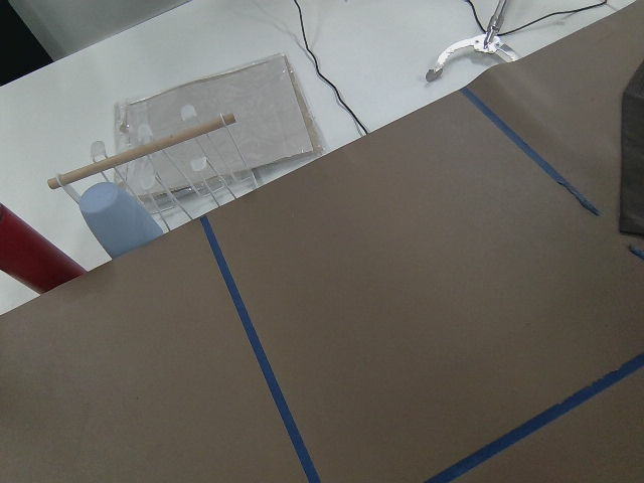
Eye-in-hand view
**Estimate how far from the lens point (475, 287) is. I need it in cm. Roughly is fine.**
50 cm

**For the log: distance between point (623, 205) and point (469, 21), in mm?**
528 mm

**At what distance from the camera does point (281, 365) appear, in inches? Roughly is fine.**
20 in

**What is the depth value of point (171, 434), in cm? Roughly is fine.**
48 cm

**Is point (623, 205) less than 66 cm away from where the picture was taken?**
Yep

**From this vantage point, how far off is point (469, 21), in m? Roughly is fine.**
0.89 m

